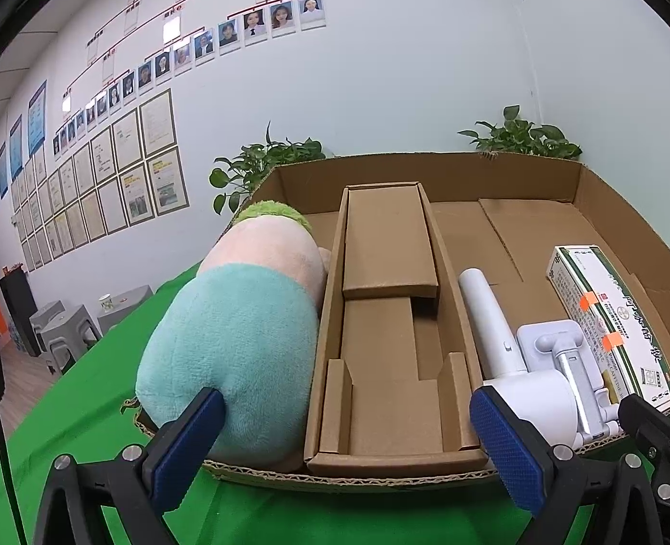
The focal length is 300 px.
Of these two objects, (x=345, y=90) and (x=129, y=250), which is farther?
(x=129, y=250)

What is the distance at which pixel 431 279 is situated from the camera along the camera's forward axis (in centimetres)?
18.2

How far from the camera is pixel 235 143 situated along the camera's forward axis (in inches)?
45.03

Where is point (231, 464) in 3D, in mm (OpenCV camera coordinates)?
(-50, 89, 112)

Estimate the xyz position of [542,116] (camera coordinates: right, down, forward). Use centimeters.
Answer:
(80.0, -64.7, 83.3)

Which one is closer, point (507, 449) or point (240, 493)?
point (507, 449)

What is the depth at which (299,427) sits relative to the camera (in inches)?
4.61

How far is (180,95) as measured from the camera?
107.9cm

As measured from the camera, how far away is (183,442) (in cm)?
7.1

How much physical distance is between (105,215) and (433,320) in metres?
1.928

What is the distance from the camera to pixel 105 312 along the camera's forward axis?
3.647ft

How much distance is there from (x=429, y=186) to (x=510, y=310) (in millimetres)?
197

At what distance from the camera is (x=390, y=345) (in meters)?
0.161

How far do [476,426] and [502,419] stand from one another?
20mm

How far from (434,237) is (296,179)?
213 mm

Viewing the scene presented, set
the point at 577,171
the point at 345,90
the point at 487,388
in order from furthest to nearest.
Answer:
the point at 345,90 > the point at 577,171 > the point at 487,388

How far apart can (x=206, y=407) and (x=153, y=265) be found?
5.503 feet

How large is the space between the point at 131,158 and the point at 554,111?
193.9 centimetres

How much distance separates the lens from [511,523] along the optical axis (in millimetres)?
94

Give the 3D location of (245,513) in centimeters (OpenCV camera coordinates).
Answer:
(-5.8, 14.5, 13.0)

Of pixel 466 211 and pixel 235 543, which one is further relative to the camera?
pixel 466 211

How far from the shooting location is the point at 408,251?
20.4 cm

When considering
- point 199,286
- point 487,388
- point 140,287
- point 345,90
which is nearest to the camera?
point 487,388
